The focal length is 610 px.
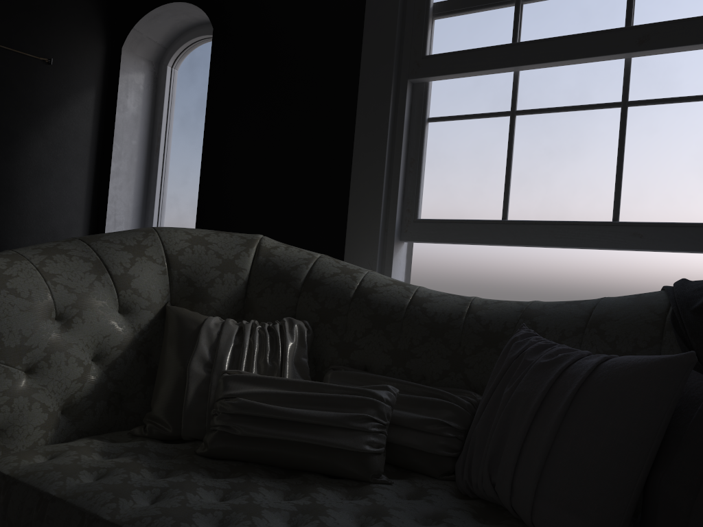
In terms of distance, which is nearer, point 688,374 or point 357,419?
point 688,374

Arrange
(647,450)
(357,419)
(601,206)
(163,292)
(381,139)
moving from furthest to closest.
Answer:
(381,139) > (601,206) > (163,292) > (357,419) > (647,450)

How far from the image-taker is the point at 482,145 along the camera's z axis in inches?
102

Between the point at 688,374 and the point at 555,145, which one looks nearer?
the point at 688,374

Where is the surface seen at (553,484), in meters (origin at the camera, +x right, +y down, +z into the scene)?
(0.43, 0.45, 1.31)

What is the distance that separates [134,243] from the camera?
215cm

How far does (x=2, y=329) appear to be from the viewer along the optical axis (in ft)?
5.58

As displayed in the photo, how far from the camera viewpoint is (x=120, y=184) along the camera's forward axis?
4.05 meters

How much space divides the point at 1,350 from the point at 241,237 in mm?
943

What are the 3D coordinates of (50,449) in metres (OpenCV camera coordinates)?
(-0.83, 0.48, 1.67)

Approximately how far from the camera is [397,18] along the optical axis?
8.96 feet

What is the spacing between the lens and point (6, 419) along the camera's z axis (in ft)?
5.54

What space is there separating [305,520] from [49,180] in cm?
317

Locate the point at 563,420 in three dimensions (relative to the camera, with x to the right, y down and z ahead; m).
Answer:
(0.47, 0.32, 1.35)

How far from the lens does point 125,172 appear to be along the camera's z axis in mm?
4077

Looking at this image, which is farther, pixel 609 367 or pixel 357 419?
pixel 357 419

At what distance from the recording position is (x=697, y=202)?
216 centimetres

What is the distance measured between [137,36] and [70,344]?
2.85 m

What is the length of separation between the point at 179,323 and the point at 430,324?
2.74 ft

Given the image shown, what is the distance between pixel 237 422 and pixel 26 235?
2.64 metres

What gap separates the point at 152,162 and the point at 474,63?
253cm

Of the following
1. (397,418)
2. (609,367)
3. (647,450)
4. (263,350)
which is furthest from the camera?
(263,350)

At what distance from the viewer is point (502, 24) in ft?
8.29
